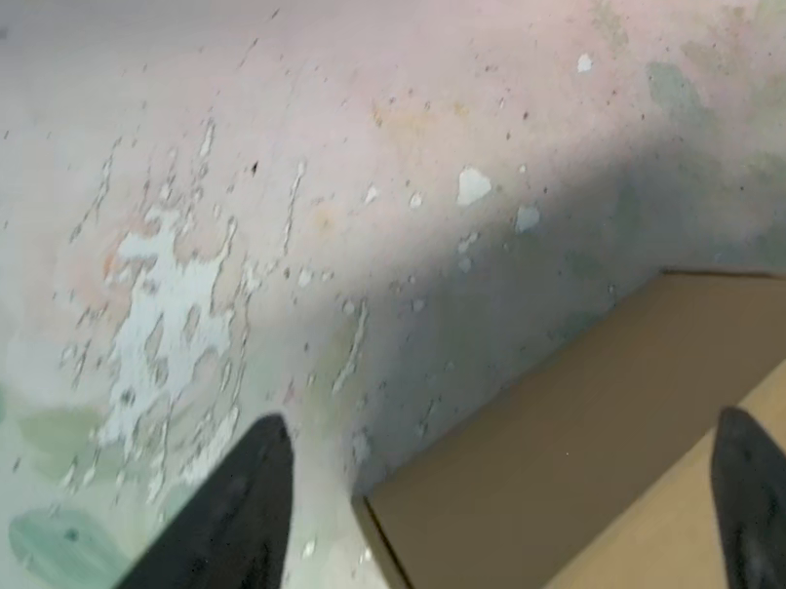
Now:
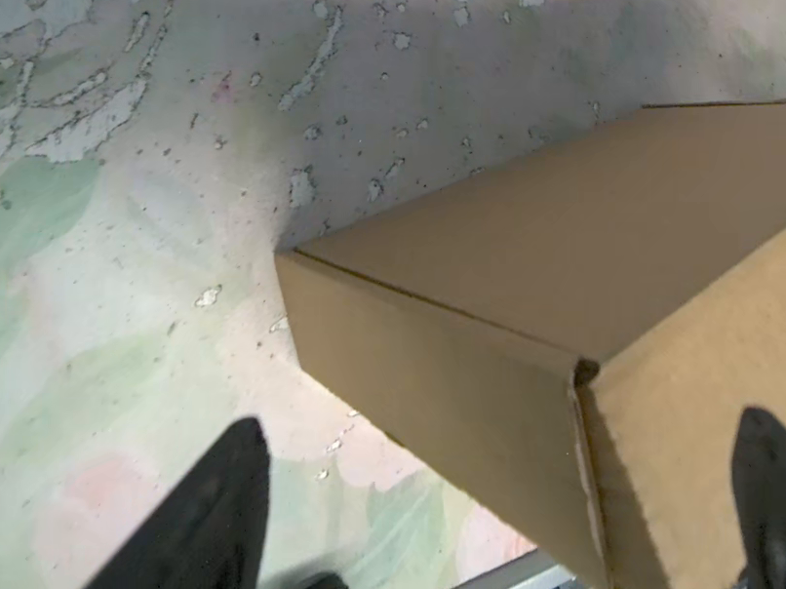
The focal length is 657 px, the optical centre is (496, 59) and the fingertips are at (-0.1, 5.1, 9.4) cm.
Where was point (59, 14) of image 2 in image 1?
[176, 383]
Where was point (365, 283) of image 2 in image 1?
[386, 551]
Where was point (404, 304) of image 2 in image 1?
[392, 578]
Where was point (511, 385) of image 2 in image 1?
out of view
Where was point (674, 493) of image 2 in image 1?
out of view
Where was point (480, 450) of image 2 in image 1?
out of view
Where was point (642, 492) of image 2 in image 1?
out of view
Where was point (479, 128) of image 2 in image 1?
[500, 349]
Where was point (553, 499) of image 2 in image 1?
out of view
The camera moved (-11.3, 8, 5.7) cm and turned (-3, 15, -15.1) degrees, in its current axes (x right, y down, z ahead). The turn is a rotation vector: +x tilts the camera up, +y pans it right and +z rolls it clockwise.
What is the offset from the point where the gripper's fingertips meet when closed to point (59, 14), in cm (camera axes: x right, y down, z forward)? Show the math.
In image 1: (176, 383)
Lens distortion: small, but non-square pixels can throw off triangulation
Depth: about 18.7 cm
Right of the camera = (x - centre x) * depth / focal length = (59 - 496) * 18.7 / 657 = -12.4 cm
Down from the camera = (y - centre y) * depth / focal length = (14 - 59) * 18.7 / 657 = -1.3 cm
From the fingertips = (right, down, depth) - fingertips = (-12.4, -1.3, 18.7) - (-0.1, 5.1, 9.4) = (-12.3, -6.4, 9.3) cm
Between the fingers? no
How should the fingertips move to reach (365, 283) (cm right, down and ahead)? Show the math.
In image 1: (386, 551)
Lens distortion: small
Without the rotation = (386, 551) rotated by (3, -15, 15.1) degrees = (72, 478)
Shift in x = 72 - 365 = -293 px
Pixels from centre = 72 - 496 = -424 px
Depth = (focal length * move right - pixels from centre * move ahead) / shift = (657 * (-11.3) - (-424) * 5.7) / (-293) = (-7424.1 - (-2416.8)) / (-293) = -5007.3 / (-293) = 17.1 cm
Right of the camera: about -3.4 cm
Down from the camera: about 5.4 cm
From the fingertips = (right, down, depth) - fingertips = (-3.4, 5.4, 17.1) - (-0.1, 5.1, 9.4) = (-3.3, 0.3, 7.7) cm
Between the fingers? no
